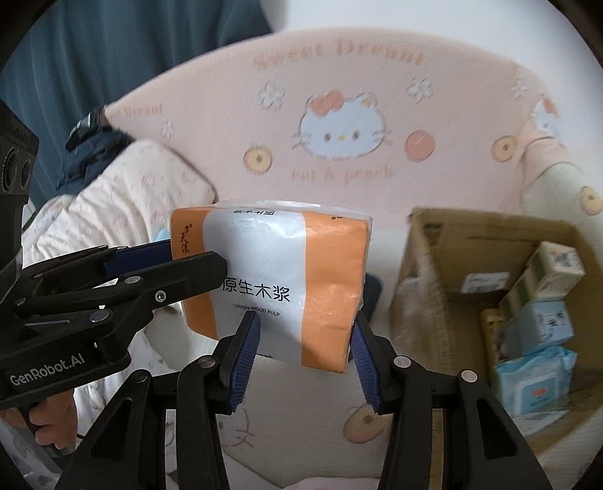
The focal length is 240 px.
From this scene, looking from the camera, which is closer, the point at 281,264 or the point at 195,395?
the point at 195,395

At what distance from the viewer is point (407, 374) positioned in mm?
66

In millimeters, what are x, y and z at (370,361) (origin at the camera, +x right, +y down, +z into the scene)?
(26, 43, 77)

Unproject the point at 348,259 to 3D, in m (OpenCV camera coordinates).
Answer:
(0.020, 0.006, 0.099)

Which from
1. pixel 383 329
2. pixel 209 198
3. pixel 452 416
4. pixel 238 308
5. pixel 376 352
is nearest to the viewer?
pixel 452 416

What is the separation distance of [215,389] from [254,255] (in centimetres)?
6.2

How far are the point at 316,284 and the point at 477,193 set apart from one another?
56.7 cm

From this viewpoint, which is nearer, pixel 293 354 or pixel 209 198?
pixel 293 354

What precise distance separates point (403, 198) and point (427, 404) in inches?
21.03

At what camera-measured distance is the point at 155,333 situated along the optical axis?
41.2cm

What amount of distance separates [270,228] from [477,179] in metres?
0.58

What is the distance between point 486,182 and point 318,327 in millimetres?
583

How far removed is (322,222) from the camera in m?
0.10

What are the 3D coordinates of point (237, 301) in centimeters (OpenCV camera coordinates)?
(-3.3, 2.9, 11.8)

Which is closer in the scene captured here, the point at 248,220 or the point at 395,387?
the point at 395,387

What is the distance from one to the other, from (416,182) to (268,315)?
513 millimetres

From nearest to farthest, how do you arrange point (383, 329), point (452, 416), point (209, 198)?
point (452, 416) → point (383, 329) → point (209, 198)

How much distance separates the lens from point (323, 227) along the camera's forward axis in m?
0.10

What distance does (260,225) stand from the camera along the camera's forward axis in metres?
0.10

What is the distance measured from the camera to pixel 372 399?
6.8 cm

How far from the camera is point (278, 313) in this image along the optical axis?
0.11 m

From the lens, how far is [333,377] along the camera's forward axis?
0.31 m

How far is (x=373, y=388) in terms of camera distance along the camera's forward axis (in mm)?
69
